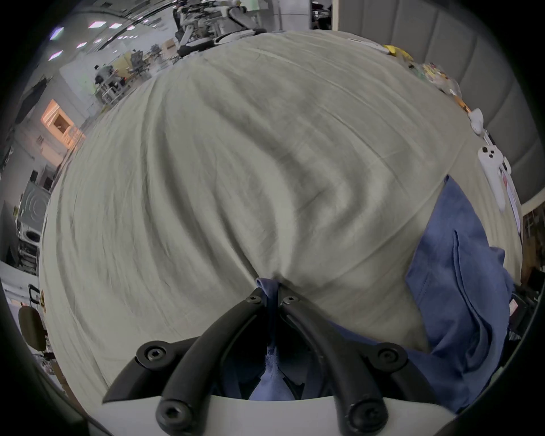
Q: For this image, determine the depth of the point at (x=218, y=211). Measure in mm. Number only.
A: 111
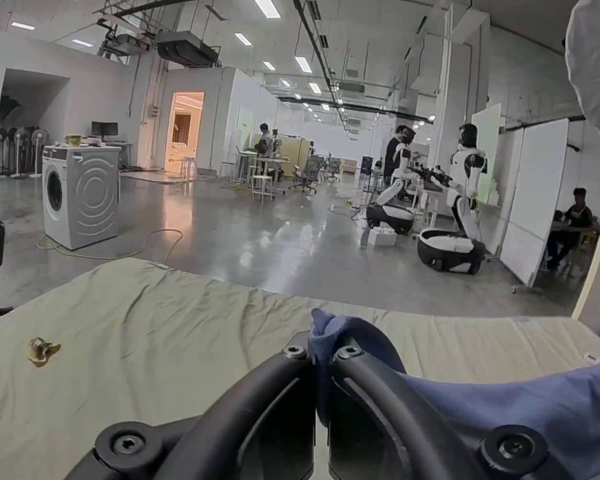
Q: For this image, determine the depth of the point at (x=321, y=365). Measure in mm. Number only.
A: 92
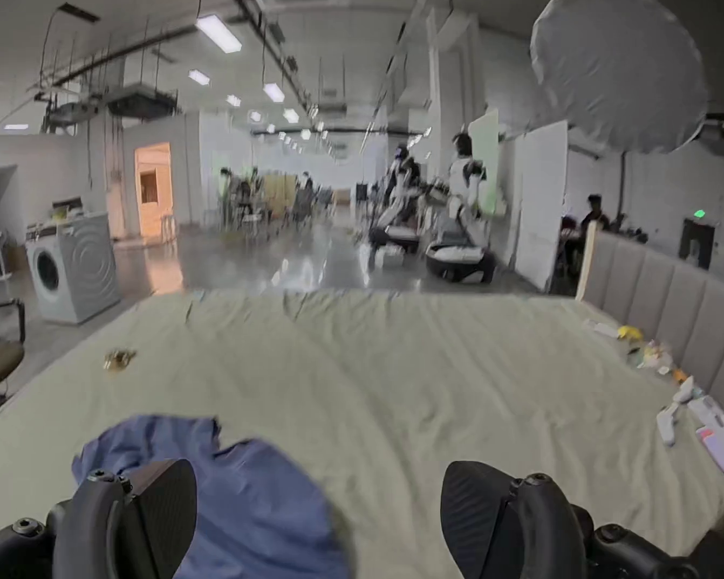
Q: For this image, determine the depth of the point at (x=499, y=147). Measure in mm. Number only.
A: 3999
